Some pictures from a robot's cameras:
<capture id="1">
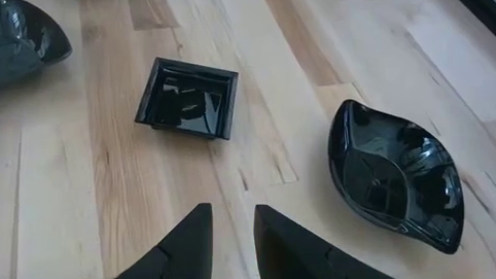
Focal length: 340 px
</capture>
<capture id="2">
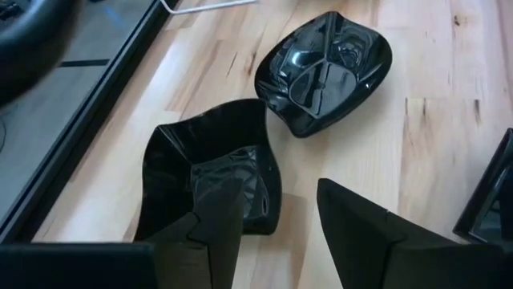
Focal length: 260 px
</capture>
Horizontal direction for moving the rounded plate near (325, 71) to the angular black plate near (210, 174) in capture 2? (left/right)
left
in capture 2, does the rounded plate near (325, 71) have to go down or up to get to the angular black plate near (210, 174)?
down
